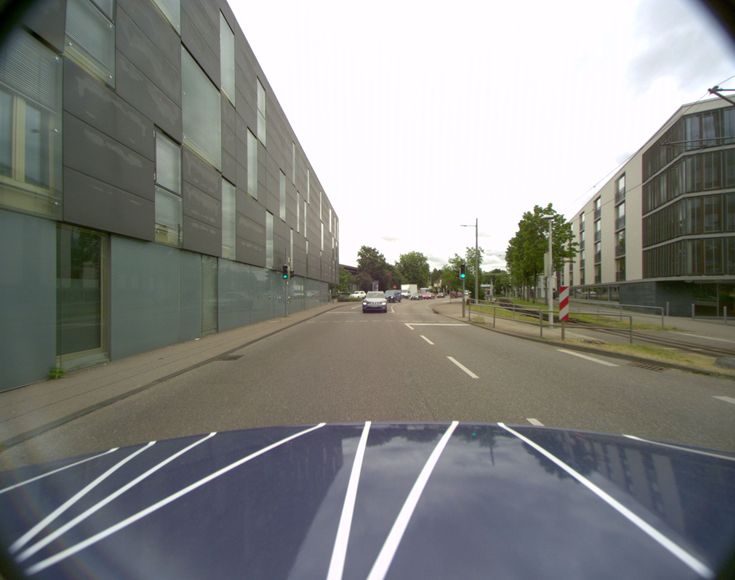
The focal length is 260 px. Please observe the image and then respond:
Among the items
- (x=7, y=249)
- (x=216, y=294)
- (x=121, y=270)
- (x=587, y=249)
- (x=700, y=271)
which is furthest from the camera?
(x=587, y=249)

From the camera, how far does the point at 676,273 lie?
57.6 feet

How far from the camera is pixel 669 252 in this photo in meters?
18.2

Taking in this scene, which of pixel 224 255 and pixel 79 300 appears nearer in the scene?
pixel 79 300

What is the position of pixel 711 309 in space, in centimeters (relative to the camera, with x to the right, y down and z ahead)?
(2512, 120, 1894)

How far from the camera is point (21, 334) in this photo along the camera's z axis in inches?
175

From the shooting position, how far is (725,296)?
1920 cm

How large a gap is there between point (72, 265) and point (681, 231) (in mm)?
29108

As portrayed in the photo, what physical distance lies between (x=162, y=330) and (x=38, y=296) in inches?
113

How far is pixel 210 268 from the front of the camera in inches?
381

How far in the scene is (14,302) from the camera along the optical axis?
435 cm

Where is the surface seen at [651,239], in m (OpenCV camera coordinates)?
(22.19, -4.20, 20.30)

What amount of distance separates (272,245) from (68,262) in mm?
10004

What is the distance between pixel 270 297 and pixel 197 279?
19.6ft

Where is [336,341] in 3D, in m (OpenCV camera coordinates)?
(-1.14, 1.67, 8.93)

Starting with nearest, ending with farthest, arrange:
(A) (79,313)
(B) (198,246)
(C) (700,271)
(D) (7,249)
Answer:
(D) (7,249), (A) (79,313), (B) (198,246), (C) (700,271)

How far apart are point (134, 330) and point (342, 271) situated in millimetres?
37697

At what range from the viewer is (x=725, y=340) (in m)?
8.63

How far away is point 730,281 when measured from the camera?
16.0 m

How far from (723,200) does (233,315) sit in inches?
1141

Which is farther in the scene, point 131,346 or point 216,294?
point 216,294

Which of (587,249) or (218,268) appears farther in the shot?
(587,249)

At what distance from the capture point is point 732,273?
52.2 feet
